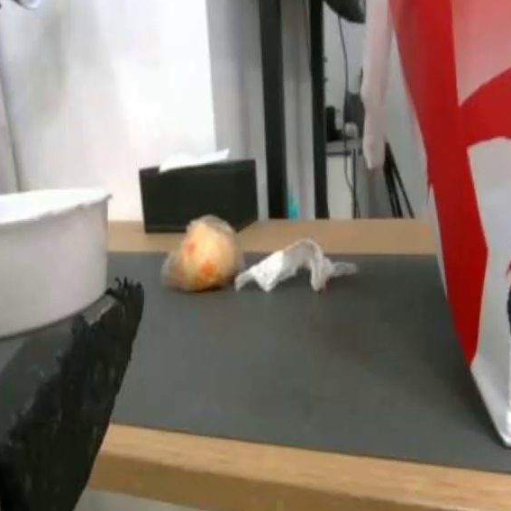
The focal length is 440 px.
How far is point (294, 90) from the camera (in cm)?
127.2
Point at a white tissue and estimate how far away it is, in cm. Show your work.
Location: (282, 264)
Opposite edges: (252, 266), (355, 264)
Apparent size = √((355 - 252)² + (266 - 264)²) = 103 px
Physical size ≈ 12.5 cm
Depth = focal length × physical size / apparent size = 440 × 12.5 / 103 = 53.4 cm
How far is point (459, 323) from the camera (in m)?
0.30
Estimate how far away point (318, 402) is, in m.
0.31
